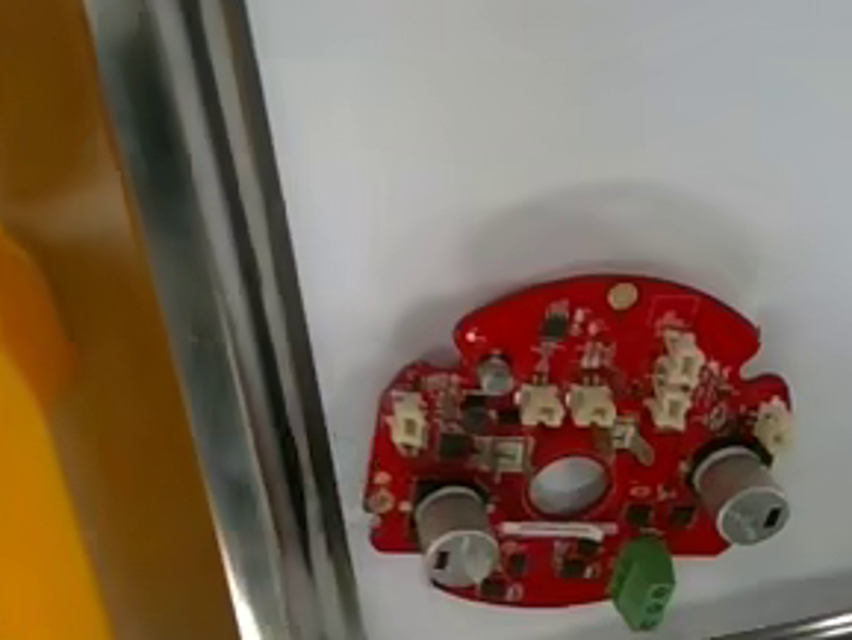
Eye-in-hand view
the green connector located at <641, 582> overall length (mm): 21
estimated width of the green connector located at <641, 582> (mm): 14
